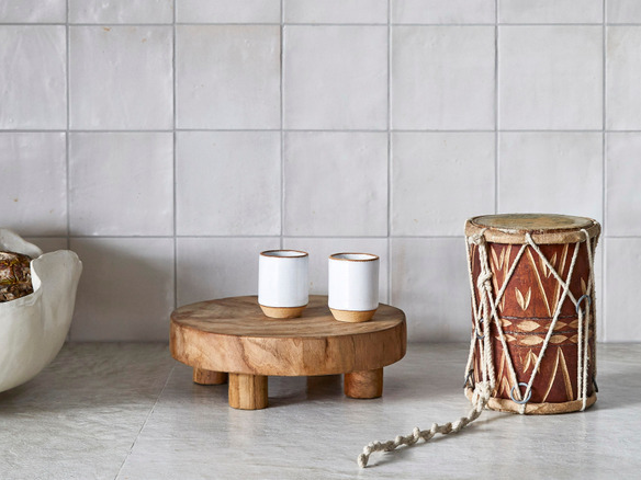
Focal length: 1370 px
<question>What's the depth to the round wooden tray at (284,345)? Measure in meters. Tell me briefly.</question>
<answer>It's about 1.19 metres away.</answer>
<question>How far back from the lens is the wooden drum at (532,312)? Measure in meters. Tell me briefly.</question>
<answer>The wooden drum at (532,312) sits about 1.21 metres away.</answer>
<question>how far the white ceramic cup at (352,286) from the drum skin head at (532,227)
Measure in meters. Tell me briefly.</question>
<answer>It's about 0.17 metres.</answer>
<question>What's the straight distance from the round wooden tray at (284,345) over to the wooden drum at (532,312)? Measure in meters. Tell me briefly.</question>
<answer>About 0.22 metres.</answer>
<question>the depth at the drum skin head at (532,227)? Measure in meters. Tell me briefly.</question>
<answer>Around 1.20 metres.</answer>
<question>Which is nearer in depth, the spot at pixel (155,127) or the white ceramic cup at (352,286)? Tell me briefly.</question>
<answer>Looks like the white ceramic cup at (352,286).</answer>
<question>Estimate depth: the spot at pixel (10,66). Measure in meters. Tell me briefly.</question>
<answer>It's roughly 1.45 metres from the lens.</answer>
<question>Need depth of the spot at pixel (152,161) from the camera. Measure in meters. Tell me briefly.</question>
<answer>About 1.46 metres.</answer>
